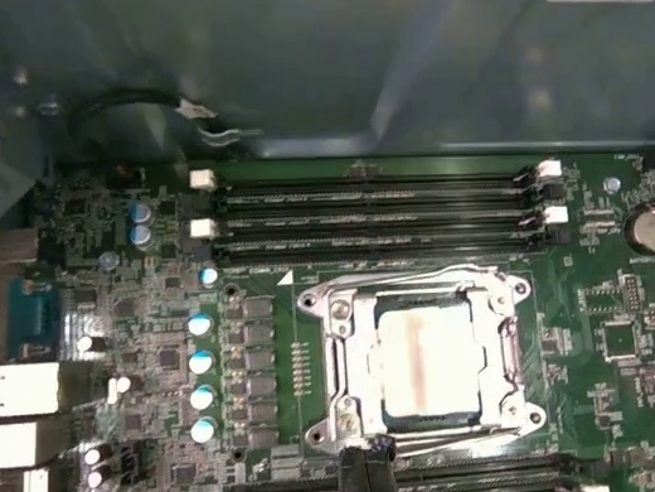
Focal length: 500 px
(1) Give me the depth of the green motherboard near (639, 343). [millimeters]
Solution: Approximately 223 mm
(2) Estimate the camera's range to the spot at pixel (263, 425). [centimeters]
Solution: Approximately 19.9 cm
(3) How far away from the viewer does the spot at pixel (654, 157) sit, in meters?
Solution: Approximately 0.241 m
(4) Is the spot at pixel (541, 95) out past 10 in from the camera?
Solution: No
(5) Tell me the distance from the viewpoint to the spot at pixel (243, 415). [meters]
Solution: Approximately 0.200 m
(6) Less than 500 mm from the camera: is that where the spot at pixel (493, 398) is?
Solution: Yes
